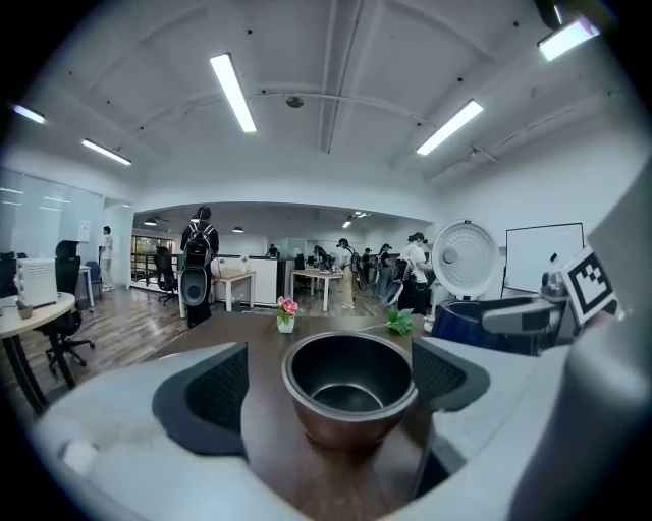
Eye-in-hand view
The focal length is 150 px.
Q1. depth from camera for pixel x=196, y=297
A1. It's 146 centimeters away.

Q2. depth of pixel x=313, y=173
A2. Looks like 286 centimeters.

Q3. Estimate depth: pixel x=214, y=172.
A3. It's 256 centimeters away.

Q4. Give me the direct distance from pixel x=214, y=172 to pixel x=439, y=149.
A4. 459 centimeters

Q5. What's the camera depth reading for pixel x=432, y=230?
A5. Close to 327 centimeters.

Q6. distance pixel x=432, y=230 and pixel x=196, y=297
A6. Around 457 centimeters.

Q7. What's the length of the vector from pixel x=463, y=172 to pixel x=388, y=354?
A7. It's about 390 centimeters.

